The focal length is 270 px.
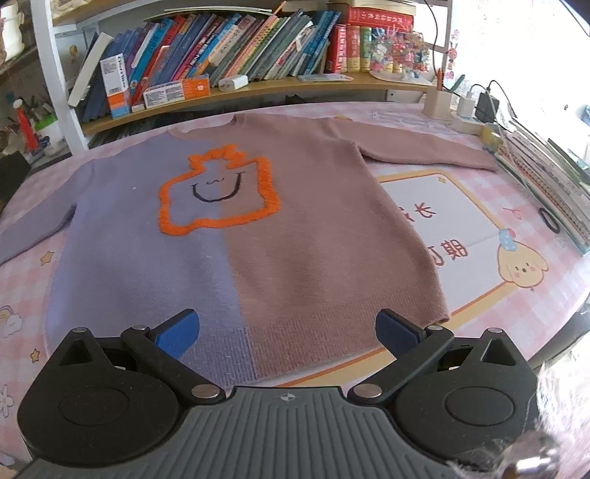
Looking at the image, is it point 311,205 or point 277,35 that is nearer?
point 311,205

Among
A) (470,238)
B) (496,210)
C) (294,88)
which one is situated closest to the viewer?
(470,238)

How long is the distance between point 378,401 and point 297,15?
692 mm

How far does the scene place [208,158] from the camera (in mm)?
366

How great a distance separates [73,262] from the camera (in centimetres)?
23.6

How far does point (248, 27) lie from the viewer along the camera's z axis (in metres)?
0.47

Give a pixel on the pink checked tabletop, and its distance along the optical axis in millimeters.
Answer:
(516, 324), 184 millimeters

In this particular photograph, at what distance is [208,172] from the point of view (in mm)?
337

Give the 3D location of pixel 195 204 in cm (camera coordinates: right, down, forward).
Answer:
(-10.1, -4.6, 29.3)

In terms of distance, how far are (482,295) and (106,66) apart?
71.1 centimetres

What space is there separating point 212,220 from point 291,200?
86mm

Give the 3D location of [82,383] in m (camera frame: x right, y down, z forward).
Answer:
(-0.051, 0.034, 0.048)

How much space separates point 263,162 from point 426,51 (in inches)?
23.57

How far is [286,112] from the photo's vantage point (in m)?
0.50

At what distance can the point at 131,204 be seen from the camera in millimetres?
300

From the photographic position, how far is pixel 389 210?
274 millimetres

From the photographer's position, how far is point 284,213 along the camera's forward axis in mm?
279

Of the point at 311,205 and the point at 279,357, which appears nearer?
the point at 279,357
